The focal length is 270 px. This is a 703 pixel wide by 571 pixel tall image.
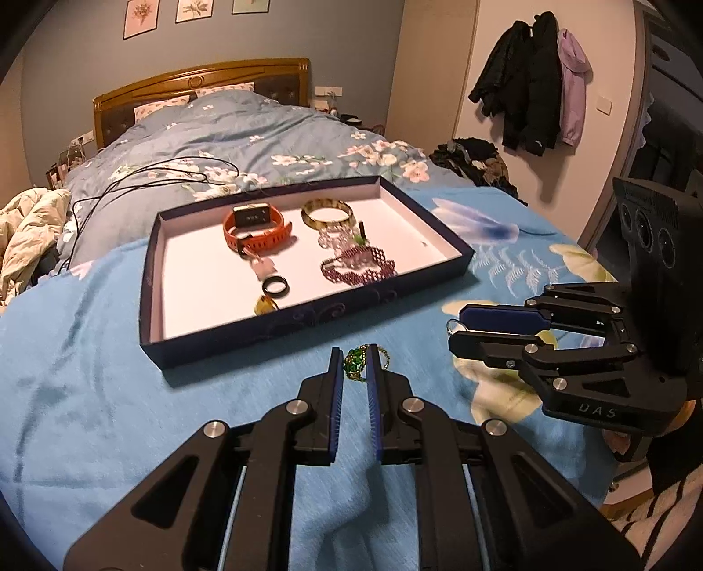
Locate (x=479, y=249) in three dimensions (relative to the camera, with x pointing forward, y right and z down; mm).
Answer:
(315, 161, -45)

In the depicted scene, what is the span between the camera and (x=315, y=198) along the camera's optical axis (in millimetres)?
331

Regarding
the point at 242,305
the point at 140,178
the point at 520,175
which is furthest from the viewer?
the point at 520,175

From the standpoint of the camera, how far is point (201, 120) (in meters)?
1.10

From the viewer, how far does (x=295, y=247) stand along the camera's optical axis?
267 millimetres

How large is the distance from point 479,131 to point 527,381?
77.67 inches

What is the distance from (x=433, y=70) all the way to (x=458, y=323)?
7.734 feet

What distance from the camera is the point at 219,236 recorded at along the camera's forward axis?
266 millimetres

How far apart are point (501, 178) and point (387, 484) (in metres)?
1.76

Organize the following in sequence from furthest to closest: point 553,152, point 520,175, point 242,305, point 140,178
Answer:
point 520,175
point 553,152
point 140,178
point 242,305

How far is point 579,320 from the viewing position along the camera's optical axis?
12.6 centimetres

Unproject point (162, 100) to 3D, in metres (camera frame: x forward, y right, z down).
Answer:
(1.247, -1.389, -1.339)

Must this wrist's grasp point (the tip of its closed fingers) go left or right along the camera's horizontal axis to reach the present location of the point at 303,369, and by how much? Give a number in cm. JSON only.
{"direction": "left", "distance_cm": 3.3}

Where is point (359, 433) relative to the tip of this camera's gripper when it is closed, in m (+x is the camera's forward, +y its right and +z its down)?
(0.016, 0.004, 0.056)

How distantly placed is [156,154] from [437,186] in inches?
35.05

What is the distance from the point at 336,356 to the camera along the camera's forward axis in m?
0.11

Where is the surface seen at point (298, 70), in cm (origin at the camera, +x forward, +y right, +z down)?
(164.4, -44.1, -172.0)

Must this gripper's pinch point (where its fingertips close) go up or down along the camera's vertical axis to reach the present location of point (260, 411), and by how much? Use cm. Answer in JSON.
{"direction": "down", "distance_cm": 4.4}

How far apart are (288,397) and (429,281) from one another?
156 millimetres

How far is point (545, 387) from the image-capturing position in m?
0.09

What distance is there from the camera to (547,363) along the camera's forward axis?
0.10 m

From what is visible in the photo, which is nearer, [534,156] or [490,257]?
[490,257]

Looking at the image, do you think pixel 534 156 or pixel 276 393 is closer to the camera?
pixel 276 393

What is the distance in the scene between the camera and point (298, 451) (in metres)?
0.07

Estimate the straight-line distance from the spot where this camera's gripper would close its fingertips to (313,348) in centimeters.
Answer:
6.5

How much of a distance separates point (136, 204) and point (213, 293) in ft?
1.29

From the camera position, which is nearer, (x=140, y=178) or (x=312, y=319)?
(x=312, y=319)
